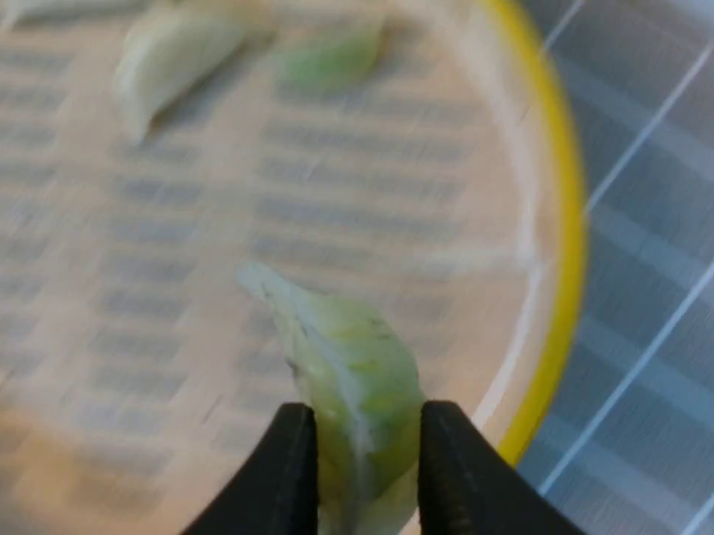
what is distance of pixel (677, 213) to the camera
The camera is 24.5 centimetres from pixel (677, 213).
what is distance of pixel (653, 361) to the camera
The camera is 24.1 centimetres from pixel (653, 361).
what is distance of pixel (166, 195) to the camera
The camera is 22.5 centimetres from pixel (166, 195).
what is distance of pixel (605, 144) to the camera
The camera is 24.8 centimetres from pixel (605, 144).
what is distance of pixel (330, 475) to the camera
The camera is 11.4 centimetres from pixel (330, 475).
